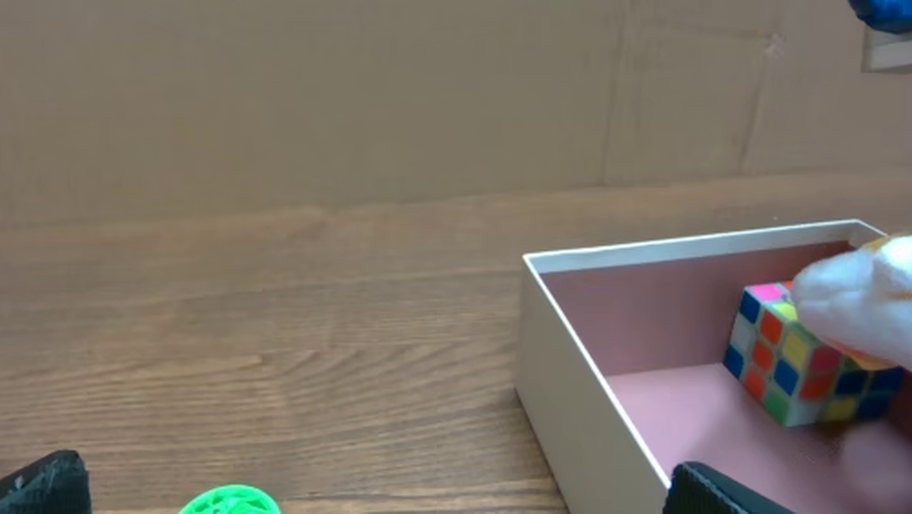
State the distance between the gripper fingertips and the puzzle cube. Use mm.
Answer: 294
